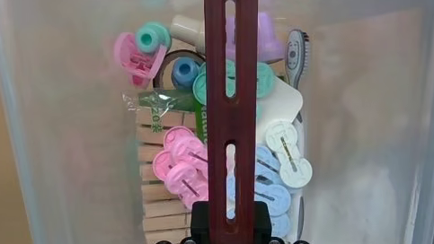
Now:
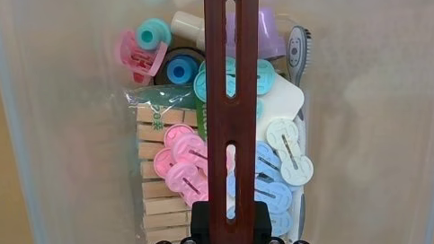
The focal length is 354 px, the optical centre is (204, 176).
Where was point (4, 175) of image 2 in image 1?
out of view
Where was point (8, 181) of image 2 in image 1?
out of view
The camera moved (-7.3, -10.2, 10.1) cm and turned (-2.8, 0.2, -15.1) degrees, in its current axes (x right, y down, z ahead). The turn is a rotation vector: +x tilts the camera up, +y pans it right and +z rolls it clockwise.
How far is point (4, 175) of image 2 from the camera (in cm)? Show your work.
Match in image 1: out of view, so can't triangulate
Estimated depth ≈ 31.9 cm
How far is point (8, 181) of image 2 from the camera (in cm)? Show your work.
Match in image 1: out of view, so can't triangulate
Estimated depth ≈ 32.1 cm
